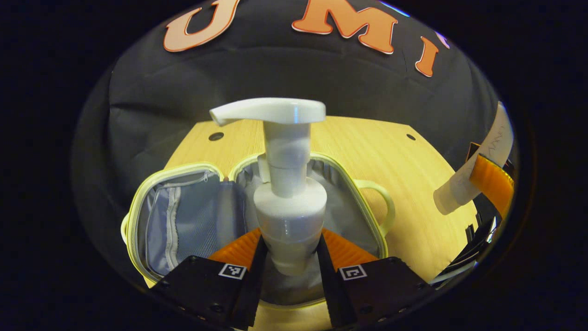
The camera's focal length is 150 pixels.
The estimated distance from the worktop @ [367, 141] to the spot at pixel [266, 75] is 442 millimetres.
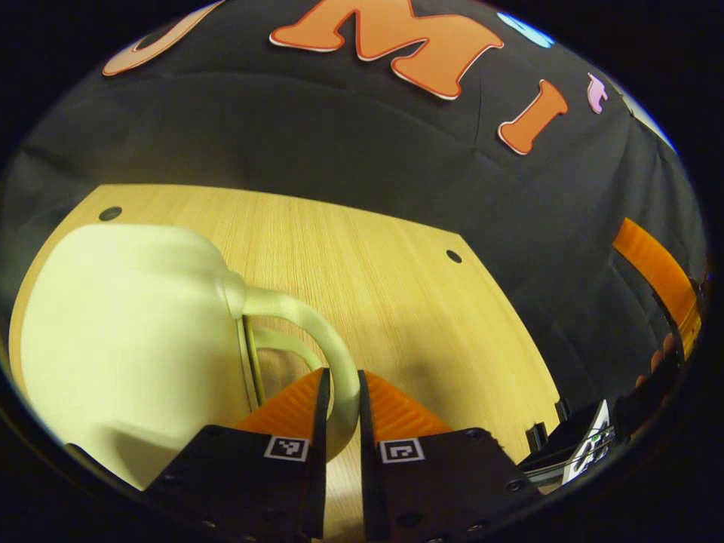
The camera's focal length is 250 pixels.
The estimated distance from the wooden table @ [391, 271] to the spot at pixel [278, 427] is 495 millimetres.
